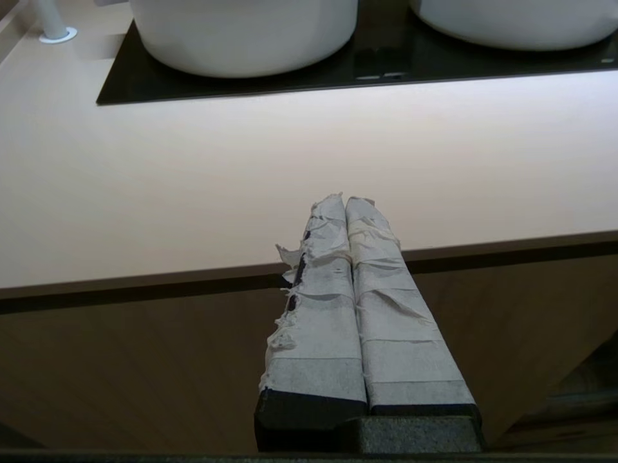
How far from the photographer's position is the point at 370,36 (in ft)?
2.09

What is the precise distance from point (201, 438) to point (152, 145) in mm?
456

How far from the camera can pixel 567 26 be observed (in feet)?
1.82

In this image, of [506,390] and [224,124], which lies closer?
[224,124]

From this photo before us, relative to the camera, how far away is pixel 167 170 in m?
0.44

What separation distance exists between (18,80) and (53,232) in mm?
328

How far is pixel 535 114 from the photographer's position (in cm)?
49.4

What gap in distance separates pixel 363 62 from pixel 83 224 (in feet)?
1.35

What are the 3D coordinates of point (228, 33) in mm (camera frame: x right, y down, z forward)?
(-96, -235, 502)

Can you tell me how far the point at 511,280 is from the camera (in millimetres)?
409

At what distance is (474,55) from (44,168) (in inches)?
22.20

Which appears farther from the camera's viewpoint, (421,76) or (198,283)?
(421,76)

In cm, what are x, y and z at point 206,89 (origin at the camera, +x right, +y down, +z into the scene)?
(-13.3, -18.4, 54.7)

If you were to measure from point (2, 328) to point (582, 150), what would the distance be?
60.0cm

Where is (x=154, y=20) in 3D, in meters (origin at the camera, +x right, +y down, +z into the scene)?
(-0.192, -0.261, 0.522)

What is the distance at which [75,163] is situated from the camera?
1.483 ft

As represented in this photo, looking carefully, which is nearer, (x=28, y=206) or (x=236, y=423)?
(x=28, y=206)

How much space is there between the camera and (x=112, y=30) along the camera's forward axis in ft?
2.25

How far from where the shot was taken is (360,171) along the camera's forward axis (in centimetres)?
43.0

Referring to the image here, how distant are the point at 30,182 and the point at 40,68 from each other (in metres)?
0.27

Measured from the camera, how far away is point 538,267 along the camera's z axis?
0.40 m
